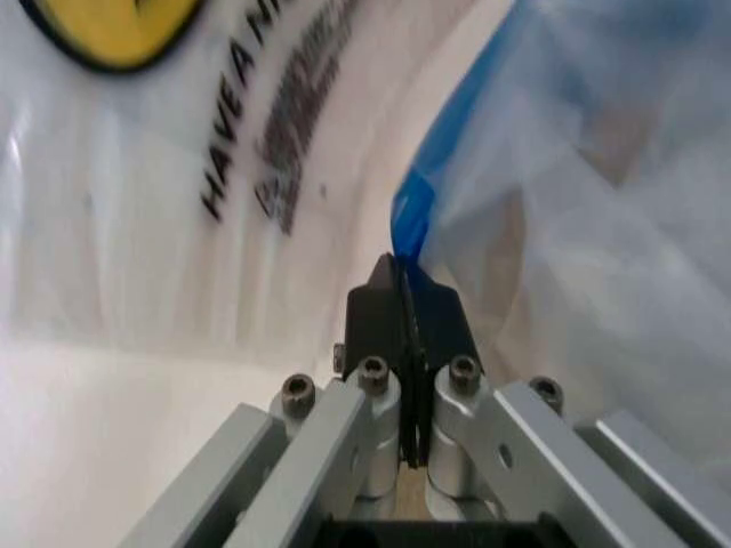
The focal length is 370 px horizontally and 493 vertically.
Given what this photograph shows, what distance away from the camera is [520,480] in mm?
74

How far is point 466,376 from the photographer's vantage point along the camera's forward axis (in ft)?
0.297

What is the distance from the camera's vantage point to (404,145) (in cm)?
32.8

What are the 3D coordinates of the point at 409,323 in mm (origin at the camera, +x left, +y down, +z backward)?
(-13, 10, -113)

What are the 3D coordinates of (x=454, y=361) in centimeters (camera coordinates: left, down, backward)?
(-2.3, 1.5, -9.4)

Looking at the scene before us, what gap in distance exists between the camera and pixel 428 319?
0.111 metres

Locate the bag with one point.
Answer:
(594, 172)

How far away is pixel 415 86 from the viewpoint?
29.2 centimetres

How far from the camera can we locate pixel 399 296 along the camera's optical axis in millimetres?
123

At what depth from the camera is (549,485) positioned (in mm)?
66

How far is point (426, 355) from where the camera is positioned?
0.100 metres

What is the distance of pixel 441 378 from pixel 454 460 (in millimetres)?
16

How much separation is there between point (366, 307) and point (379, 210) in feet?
0.742
